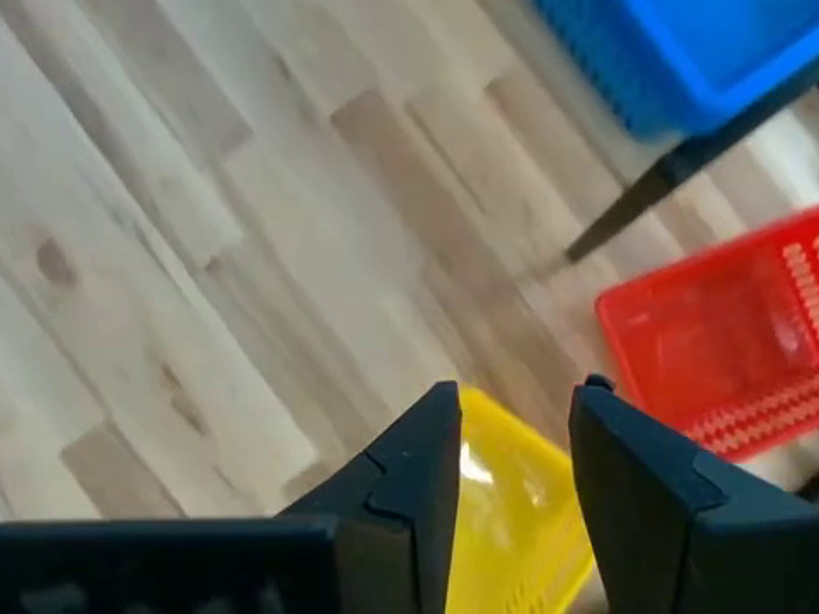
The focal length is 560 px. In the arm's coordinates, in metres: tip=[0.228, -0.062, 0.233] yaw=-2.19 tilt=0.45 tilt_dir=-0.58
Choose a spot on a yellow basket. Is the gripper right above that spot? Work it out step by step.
Yellow basket: pixel (521, 548)
Spot straight below the gripper: (488, 374)
Error right in the picture: about 0.020 m
Error up in the picture: about -0.110 m
Picture right, in the arm's axes = (cos(yaw), sin(yaw)) = (cos(-2.19), sin(-2.19)) = (-0.580, -0.814)
Picture up, in the arm's axes = (-sin(yaw), cos(yaw)) = (0.814, -0.580)
Move = error right * picture right + error up * picture up = 0.020 * (-0.580, -0.814) + (-0.110) * (0.814, -0.580) = (-0.101, 0.048) m
New position = tip + move = (0.228, -0.062) + (-0.101, 0.048) = (0.127, -0.014) m
Distance to move = sqrt((-0.101)^2 + 0.048^2) = 0.112 m
Lined up (within 0.02 m)? 0.112 >= 0.02, so no
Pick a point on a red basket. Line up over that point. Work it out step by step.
Red basket: pixel (756, 343)
Spot straight below the gripper: (488, 374)
Error right in the picture: about 0.177 m
Error up in the picture: about 0.019 m
Picture right, in the arm's axes = (cos(yaw), sin(yaw)) = (cos(-2.19), sin(-2.19)) = (-0.580, -0.814)
Picture up, in the arm's axes = (-sin(yaw), cos(yaw)) = (0.814, -0.580)
Move = error right * picture right + error up * picture up = 0.177 * (-0.580, -0.814) + 0.019 * (0.814, -0.580) = (-0.087, -0.155) m
New position = tip + move = (0.228, -0.062) + (-0.087, -0.155) = (0.141, -0.217) m
Distance to move = sqrt((-0.087)^2 + (-0.155)^2) = 0.178 m
Already lined up (within 0.02 m)? 0.178 >= 0.02, so no
